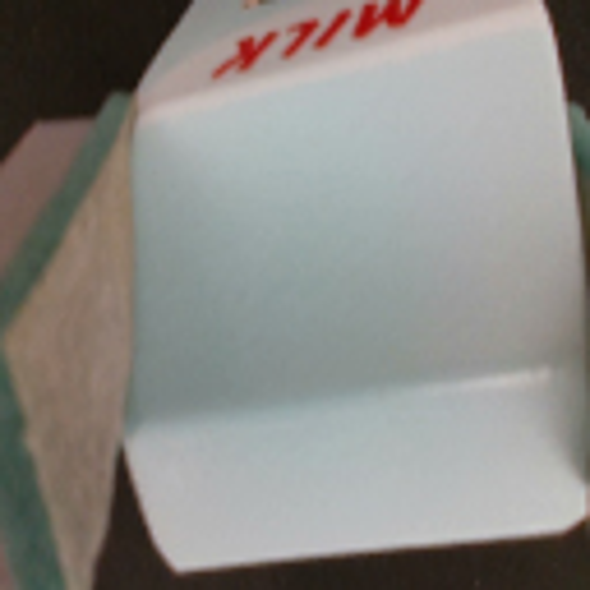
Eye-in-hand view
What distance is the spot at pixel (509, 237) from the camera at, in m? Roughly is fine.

0.07 metres.

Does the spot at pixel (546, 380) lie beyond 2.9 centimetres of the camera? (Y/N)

Y.

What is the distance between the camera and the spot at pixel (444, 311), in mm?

73 millimetres.

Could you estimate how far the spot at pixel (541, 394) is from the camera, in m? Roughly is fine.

0.07 metres.

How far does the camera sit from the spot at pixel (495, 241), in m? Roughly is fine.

0.07 metres.

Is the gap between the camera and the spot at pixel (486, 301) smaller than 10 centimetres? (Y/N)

Y.

